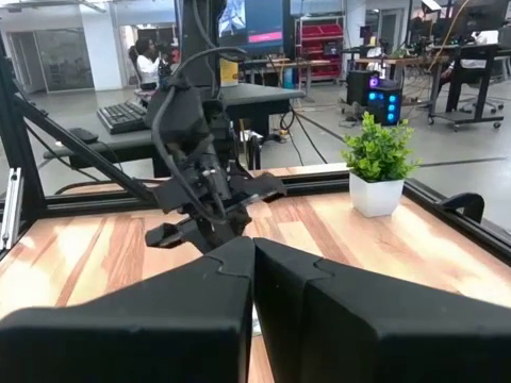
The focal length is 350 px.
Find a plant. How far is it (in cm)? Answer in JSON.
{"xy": [376, 157], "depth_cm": 55.0}
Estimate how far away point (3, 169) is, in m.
3.459
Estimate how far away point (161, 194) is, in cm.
36.9
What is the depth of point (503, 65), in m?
3.843
